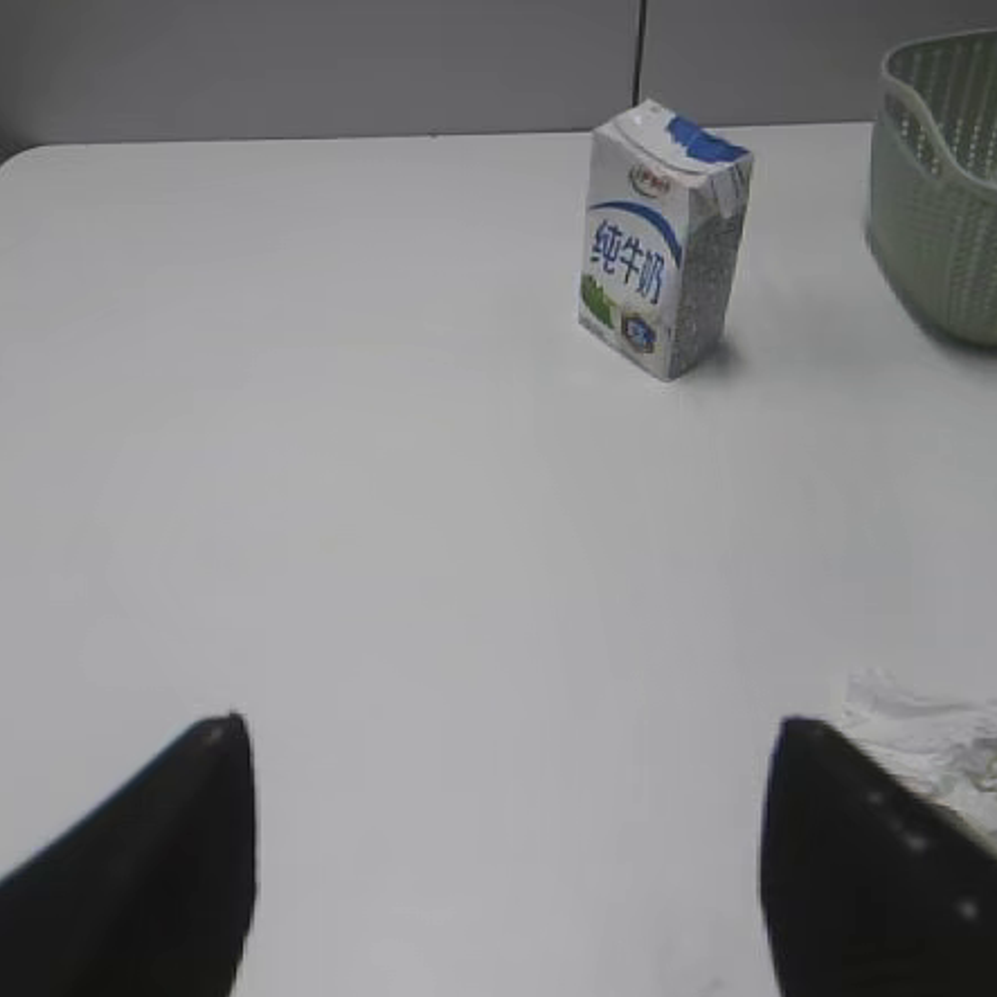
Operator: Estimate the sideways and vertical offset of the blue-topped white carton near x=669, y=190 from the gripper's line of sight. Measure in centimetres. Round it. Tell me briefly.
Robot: It needs 7 centimeters to the right and 4 centimeters up.
